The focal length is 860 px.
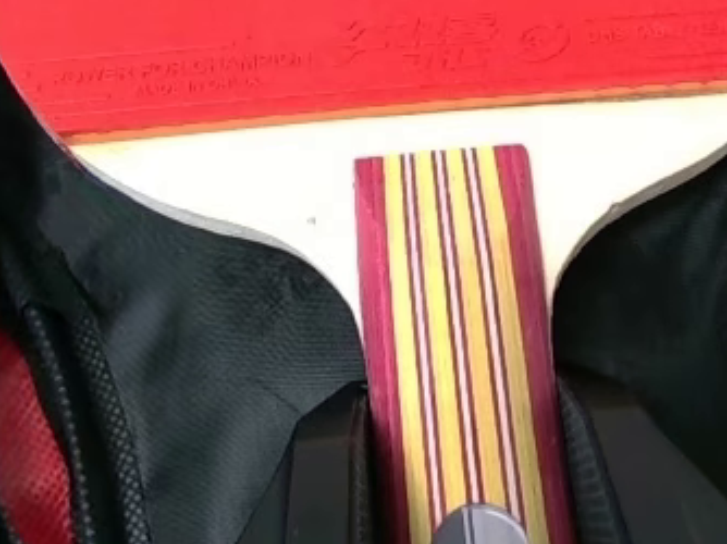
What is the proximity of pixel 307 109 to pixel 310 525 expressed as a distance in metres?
0.059

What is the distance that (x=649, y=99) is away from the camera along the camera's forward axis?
118 millimetres

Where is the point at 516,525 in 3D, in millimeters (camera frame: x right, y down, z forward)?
(18, 29, 95)

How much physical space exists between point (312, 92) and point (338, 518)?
0.061m

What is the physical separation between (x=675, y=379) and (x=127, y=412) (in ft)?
0.272

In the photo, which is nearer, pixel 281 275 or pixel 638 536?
pixel 638 536

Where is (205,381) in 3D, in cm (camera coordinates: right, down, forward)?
(-2.4, 1.7, 13.2)

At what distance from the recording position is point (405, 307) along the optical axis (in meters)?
0.105

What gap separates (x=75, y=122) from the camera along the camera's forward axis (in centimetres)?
12.2

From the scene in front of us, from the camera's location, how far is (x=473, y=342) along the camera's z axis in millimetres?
102

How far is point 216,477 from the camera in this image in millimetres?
128

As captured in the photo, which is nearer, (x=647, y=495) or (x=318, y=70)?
(x=647, y=495)

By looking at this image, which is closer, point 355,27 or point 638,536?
point 638,536

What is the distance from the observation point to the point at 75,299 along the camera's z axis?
0.465 feet

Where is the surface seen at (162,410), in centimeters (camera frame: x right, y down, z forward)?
(-3.0, 2.1, 13.3)

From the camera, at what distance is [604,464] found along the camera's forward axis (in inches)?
3.41

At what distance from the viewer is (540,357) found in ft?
0.333

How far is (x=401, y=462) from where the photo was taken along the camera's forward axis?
10.0 centimetres

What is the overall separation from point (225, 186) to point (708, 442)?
3.03 inches

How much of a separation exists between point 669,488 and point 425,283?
1.51 inches

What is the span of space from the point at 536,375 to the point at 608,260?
0.113ft
